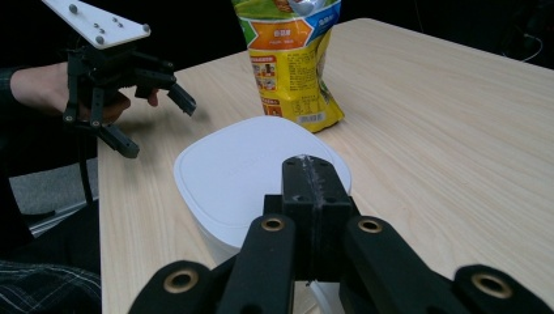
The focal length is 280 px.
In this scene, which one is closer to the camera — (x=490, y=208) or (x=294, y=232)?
(x=294, y=232)

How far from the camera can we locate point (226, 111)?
407 millimetres

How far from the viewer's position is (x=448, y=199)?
252 millimetres

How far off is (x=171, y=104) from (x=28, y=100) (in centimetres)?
17.3

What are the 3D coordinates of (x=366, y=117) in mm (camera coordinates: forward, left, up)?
(360, -115, 51)

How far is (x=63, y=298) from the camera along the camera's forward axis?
0.947 ft

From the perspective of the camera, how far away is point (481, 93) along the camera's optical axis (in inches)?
14.65

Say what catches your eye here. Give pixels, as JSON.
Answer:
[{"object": "lid", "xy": [248, 170]}]

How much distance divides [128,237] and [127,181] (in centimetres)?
8.2

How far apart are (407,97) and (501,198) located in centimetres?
18.2

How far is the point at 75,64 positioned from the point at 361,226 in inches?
13.35

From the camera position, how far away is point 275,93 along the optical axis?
12.40 inches

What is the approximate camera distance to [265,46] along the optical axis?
0.29 metres

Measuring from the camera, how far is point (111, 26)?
0.934 ft

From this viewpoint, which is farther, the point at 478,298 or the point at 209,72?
the point at 209,72

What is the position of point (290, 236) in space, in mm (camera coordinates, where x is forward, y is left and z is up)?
(68, -4, -19)

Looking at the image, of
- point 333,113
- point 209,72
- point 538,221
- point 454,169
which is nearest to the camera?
point 538,221

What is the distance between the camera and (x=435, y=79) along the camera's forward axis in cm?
41.4
